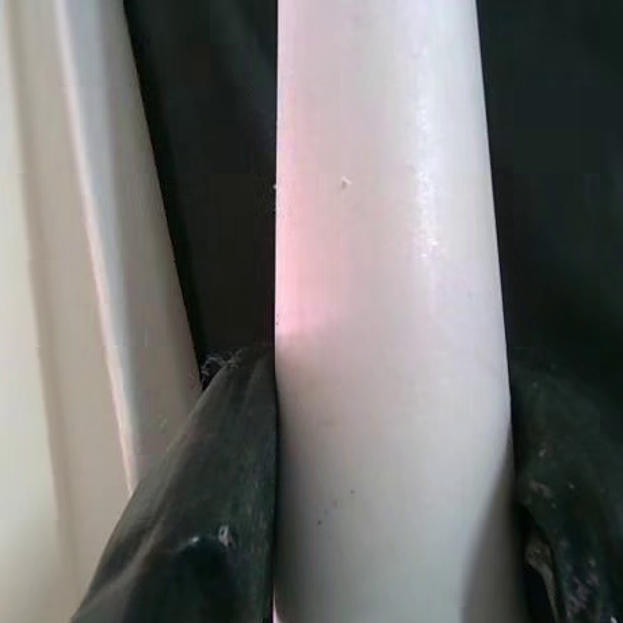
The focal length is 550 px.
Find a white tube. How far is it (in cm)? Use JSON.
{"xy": [396, 558], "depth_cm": 6.7}
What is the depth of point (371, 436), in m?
0.071
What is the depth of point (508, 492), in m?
0.072
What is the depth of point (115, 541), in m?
0.062
